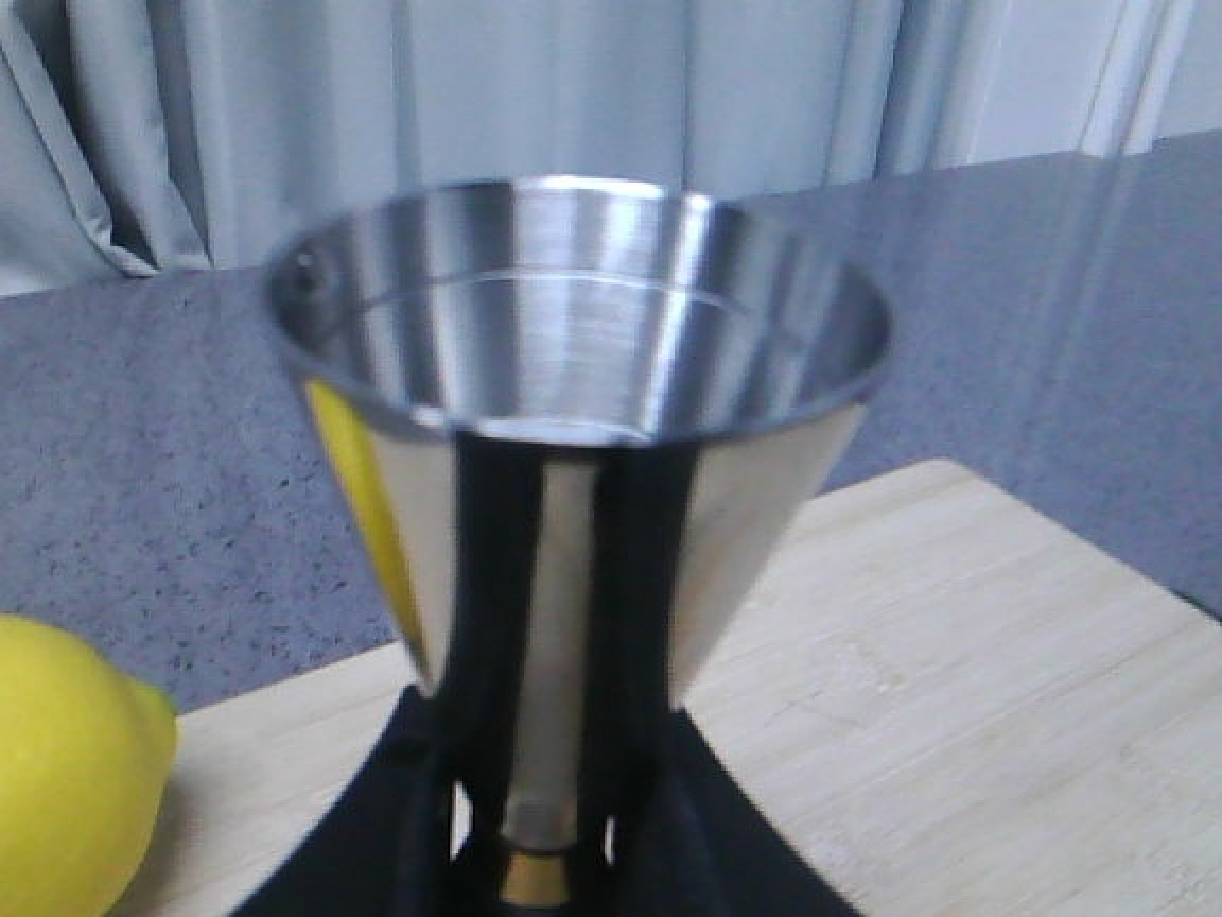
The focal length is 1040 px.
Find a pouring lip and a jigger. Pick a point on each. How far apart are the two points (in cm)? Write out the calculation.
Pouring lip: pixel (412, 419), depth ≈ 6.1 cm
Jigger: pixel (582, 387), depth ≈ 10.6 cm
Gap in the image plane ≈ 1.3 cm
Depth gap = 10.6 − 6.1 = 4.5 cm
Total distance = √(gap in the image plane² + depth gap²) = √(1.3² + 4.5²) = 4.7 cm
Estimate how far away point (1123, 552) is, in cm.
35.7
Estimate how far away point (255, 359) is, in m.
0.46
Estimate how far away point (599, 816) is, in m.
0.09
